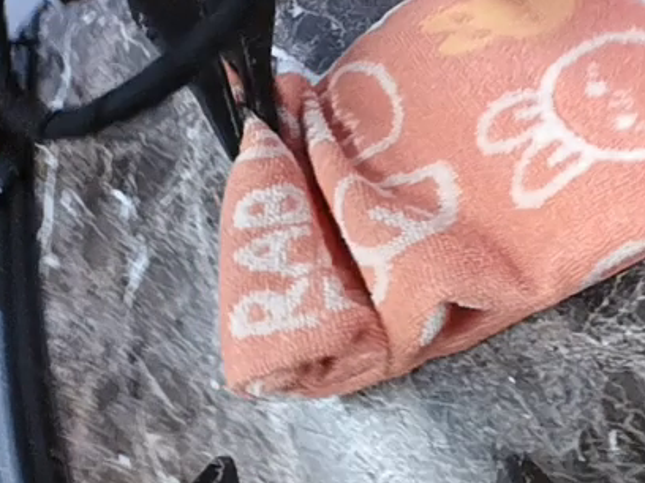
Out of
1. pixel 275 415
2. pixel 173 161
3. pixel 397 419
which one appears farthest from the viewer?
pixel 173 161

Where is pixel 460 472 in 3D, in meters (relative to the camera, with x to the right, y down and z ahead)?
(0.039, 0.068, 0.144)

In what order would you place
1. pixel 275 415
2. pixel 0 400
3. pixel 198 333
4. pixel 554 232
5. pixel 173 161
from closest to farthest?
1. pixel 554 232
2. pixel 275 415
3. pixel 198 333
4. pixel 173 161
5. pixel 0 400

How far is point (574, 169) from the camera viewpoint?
0.133 metres

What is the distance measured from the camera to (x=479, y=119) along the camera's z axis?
0.512 ft

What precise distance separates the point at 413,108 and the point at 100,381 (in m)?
0.191

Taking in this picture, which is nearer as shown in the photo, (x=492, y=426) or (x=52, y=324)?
(x=492, y=426)

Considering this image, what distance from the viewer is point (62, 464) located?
240 millimetres

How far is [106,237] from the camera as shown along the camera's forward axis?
27.8 centimetres

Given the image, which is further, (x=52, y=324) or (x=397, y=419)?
(x=52, y=324)

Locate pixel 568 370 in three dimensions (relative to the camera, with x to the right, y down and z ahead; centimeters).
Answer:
(6.8, 3.7, 13.8)

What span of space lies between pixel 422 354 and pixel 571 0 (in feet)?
0.407

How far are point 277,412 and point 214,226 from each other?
8.9 cm

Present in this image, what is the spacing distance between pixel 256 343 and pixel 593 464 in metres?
0.097

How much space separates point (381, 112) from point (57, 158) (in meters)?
0.268

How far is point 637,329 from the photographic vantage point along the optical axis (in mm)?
131

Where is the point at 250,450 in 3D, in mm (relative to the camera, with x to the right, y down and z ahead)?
(-27, 75, 185)

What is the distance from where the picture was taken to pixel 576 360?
0.452 feet

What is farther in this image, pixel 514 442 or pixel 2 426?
pixel 2 426

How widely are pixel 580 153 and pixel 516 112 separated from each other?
0.025 metres

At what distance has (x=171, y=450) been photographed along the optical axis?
205 mm

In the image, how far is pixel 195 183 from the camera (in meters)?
0.252

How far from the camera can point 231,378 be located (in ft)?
0.470
